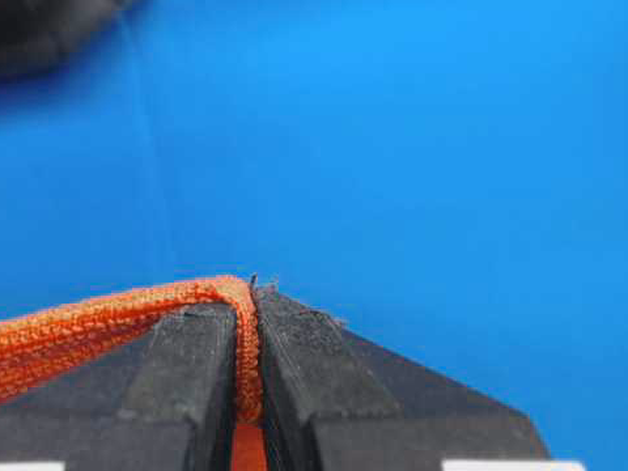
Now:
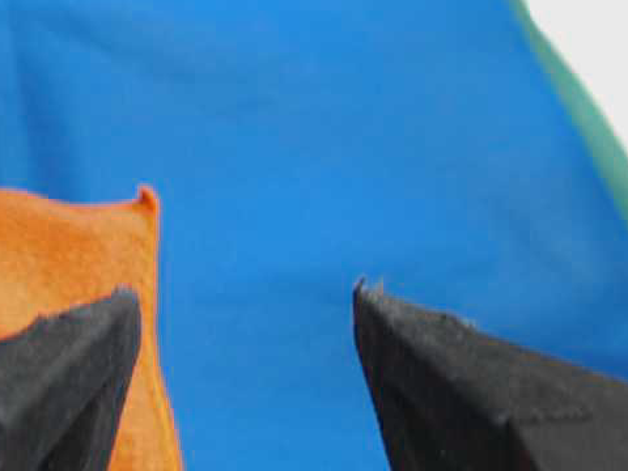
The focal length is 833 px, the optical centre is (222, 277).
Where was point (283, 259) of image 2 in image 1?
out of view
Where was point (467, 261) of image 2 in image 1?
out of view
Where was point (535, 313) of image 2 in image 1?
out of view
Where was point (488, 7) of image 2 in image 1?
out of view
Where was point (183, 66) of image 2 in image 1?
hidden
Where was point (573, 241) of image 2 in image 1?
out of view
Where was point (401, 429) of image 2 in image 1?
on the gripper
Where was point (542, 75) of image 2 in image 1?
out of view
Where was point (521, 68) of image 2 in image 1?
out of view
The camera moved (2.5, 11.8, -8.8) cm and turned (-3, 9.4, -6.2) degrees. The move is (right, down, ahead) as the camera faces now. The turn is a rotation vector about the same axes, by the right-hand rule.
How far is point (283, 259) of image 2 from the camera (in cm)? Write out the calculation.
Match in image 1: out of view, so can't triangulate
Depth ≈ 33.5 cm
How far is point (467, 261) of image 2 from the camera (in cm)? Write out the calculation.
Match in image 1: out of view, so can't triangulate
Depth ≈ 34.4 cm
